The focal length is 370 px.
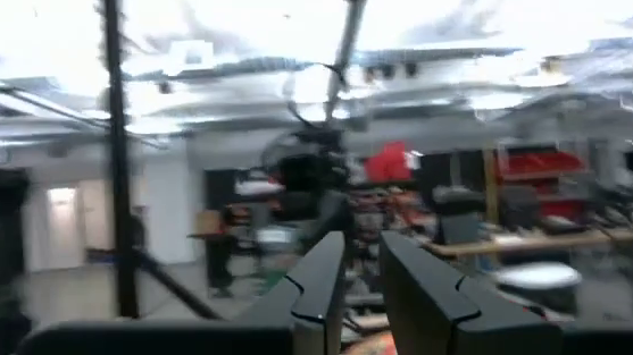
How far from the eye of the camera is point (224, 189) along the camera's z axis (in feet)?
15.54

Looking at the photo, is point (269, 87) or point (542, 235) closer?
point (542, 235)

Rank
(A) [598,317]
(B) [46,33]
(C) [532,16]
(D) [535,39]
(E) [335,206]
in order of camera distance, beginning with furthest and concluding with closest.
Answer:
(D) [535,39], (C) [532,16], (B) [46,33], (A) [598,317], (E) [335,206]

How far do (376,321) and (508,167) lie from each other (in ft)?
15.32

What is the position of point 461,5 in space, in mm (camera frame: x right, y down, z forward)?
(1476, -1751, 3676)

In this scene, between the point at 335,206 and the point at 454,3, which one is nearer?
the point at 335,206

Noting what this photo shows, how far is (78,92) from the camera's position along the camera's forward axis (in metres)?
4.29

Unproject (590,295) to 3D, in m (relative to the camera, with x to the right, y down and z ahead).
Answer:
(2.493, 1.075, 3.231)

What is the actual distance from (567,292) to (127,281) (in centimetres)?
217.5

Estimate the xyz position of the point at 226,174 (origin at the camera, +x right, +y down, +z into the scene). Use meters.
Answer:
(-1.151, -0.044, 4.745)

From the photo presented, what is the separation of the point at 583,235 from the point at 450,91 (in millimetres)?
3094

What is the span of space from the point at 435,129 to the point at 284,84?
83.86 inches

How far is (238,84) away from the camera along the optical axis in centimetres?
453.2

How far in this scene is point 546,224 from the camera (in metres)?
2.58

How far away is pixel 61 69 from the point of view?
3.96 m

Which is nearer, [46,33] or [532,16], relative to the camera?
[46,33]

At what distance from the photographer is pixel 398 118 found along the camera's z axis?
5018mm

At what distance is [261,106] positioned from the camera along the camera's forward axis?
4.98 m

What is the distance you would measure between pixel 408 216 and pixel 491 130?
3261mm

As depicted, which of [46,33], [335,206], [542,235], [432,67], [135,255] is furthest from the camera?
[432,67]

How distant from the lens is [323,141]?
458 mm

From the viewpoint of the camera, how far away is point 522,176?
473.9 cm

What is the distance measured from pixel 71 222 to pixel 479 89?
581.8 centimetres
